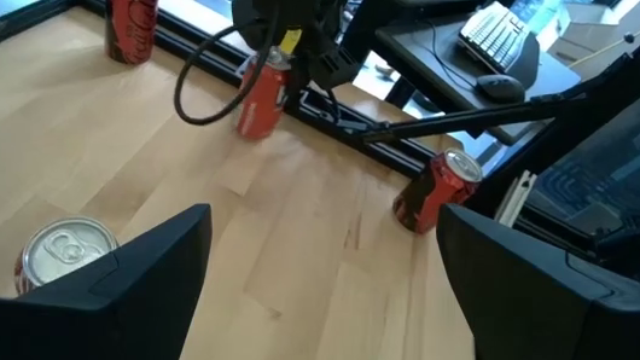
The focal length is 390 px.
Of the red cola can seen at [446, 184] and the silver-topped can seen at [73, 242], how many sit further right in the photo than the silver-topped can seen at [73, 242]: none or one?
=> one
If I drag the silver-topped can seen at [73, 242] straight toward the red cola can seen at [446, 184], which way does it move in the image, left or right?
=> right
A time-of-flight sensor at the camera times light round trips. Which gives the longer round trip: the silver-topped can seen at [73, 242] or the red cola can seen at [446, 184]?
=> the red cola can
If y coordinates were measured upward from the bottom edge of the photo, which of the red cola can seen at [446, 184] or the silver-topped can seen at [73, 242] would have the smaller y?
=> the silver-topped can
